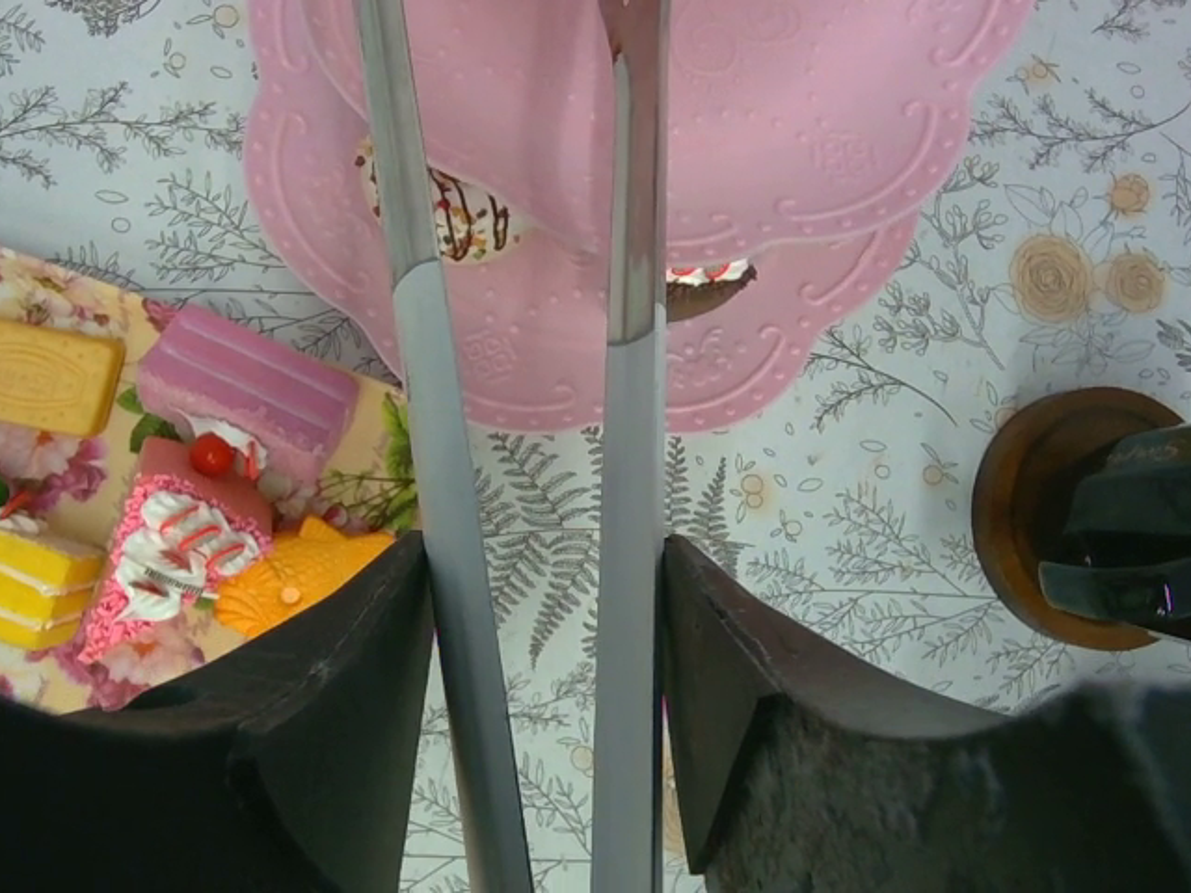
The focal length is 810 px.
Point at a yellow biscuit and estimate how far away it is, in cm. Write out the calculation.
Pixel: (28, 376)
Edge pixels: (18, 423), (37, 326)
Size in pixels = √((37 − 18)² + (423 − 326)²) = 99 px
Real size ≈ 3.4 cm
Distance = focal length × real size / size in pixels = 810 × 3.4 / 99 = 27.8 cm
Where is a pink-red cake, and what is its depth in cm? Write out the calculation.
Pixel: (226, 382)
Edge pixels: (148, 352), (340, 437)
Size in pixels = √((340 − 148)² + (437 − 352)²) = 210 px
Real size ≈ 6.7 cm
Distance = focal length × real size / size in pixels = 810 × 6.7 / 210 = 25.8 cm
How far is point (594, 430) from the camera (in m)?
0.314
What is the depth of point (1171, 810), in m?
0.031
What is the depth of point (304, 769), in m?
0.068
